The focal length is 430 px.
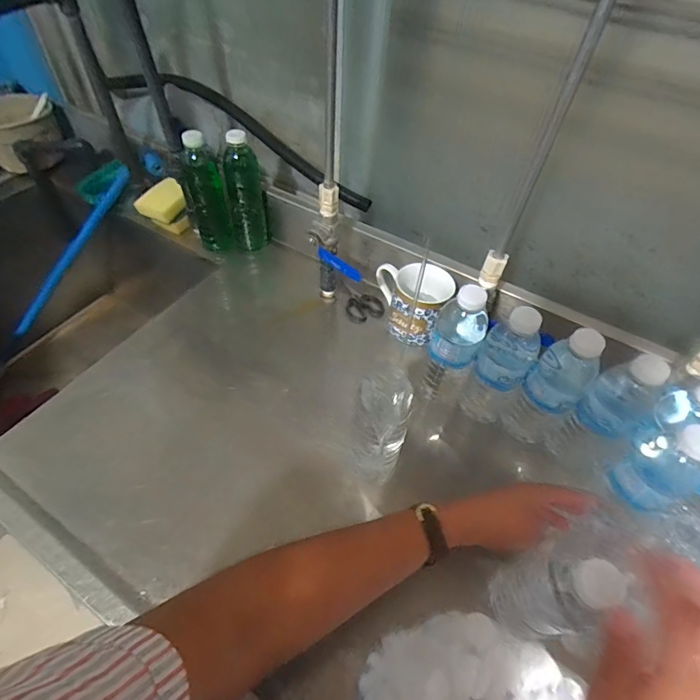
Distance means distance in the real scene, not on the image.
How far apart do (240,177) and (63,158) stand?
511 mm

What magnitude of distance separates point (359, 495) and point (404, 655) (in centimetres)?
17.1

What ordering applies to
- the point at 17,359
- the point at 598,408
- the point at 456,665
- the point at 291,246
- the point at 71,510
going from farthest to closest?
the point at 17,359 > the point at 291,246 > the point at 71,510 > the point at 598,408 > the point at 456,665

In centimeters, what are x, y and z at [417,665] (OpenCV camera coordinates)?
(6.3, 29.5, 39.7)

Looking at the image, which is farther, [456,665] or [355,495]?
[355,495]

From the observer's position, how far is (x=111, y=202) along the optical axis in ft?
2.922

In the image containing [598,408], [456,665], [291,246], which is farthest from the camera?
[291,246]

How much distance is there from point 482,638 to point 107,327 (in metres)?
1.152

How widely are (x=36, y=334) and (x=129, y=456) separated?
674 mm

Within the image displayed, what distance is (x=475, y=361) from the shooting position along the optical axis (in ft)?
1.747

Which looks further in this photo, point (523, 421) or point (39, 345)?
point (39, 345)

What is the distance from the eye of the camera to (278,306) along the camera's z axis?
0.835m

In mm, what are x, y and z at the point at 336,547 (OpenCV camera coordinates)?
(-12, 163, 352)

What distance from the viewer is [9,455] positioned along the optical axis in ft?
1.753

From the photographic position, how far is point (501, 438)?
58.6 centimetres

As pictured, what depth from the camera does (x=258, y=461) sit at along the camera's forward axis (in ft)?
1.864

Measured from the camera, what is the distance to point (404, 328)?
0.660m

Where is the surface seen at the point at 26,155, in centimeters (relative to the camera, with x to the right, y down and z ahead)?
(-68.1, -41.1, 89.7)

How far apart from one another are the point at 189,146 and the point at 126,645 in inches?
25.77

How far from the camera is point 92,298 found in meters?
1.086

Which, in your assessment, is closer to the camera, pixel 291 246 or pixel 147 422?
pixel 147 422

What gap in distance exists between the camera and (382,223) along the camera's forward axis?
76.7 cm

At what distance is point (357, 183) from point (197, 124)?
391 mm
